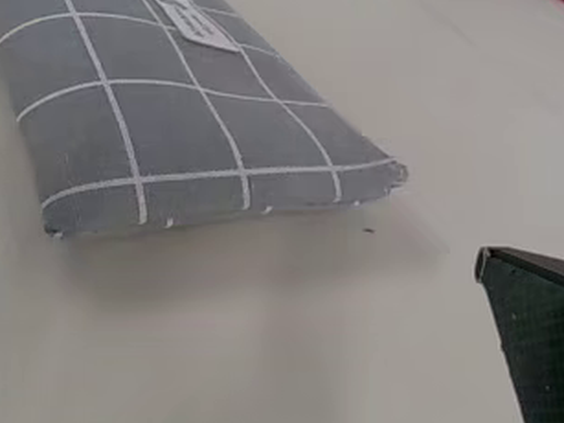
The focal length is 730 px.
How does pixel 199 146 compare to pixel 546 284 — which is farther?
pixel 199 146

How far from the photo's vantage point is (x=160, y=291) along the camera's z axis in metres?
0.218

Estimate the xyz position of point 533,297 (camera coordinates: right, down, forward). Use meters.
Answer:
(0.031, 0.011, 0.094)

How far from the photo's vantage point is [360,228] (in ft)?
0.907

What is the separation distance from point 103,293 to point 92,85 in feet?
0.203

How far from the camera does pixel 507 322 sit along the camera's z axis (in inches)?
4.01

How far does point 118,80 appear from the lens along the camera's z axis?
0.717 feet

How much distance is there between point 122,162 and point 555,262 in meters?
0.126

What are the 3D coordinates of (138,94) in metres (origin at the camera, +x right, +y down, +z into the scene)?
(-0.043, -0.035, 0.216)

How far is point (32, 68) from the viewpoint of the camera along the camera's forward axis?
0.217 meters

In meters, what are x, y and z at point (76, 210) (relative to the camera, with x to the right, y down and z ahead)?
(-0.053, 0.000, 0.182)

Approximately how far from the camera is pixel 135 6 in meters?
0.265

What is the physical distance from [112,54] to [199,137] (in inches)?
1.76

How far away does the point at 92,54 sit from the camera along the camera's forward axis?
0.225 m

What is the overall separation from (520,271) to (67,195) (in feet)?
0.399

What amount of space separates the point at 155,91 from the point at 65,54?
0.102 ft

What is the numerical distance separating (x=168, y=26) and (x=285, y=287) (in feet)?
0.342

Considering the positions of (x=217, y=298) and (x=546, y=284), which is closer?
(x=546, y=284)

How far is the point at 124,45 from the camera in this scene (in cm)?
23.6

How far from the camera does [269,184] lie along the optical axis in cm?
21.2
